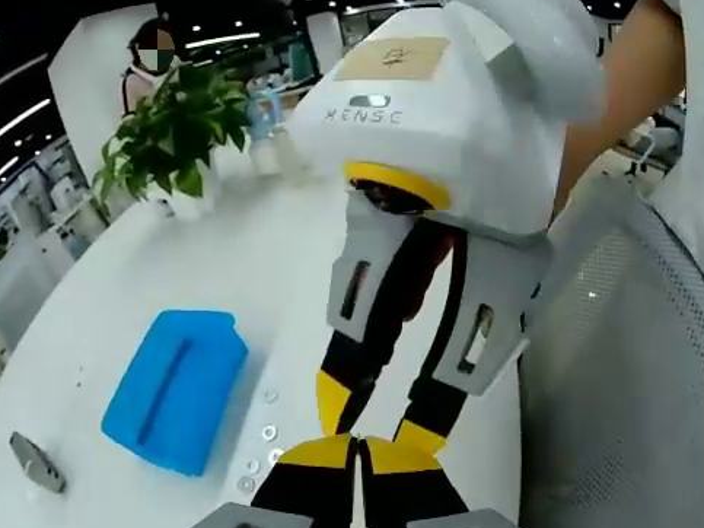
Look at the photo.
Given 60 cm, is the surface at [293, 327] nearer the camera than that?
yes
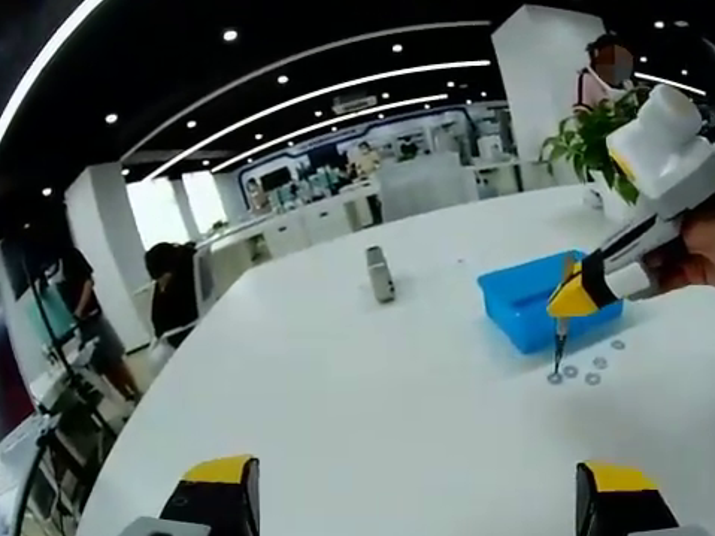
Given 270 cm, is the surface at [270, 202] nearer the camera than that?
no
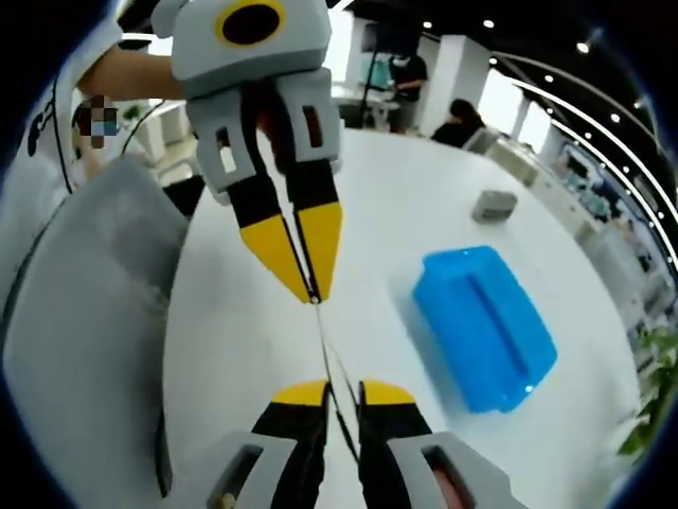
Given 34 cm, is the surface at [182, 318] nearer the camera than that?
yes
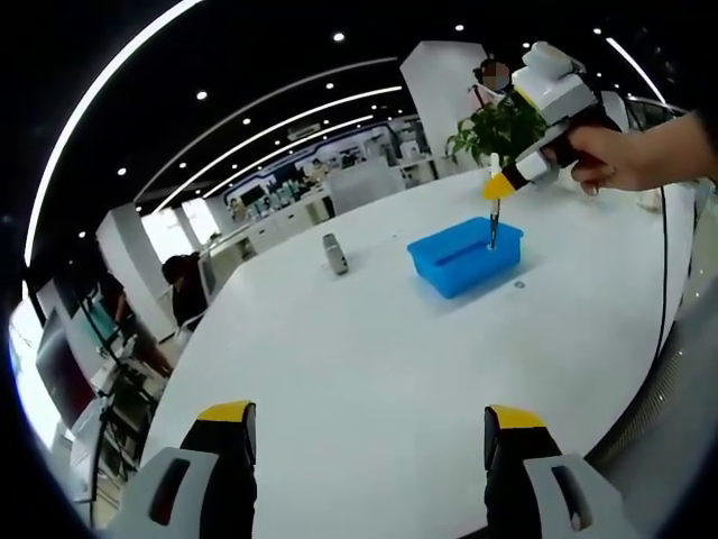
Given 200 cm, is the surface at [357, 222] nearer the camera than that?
yes
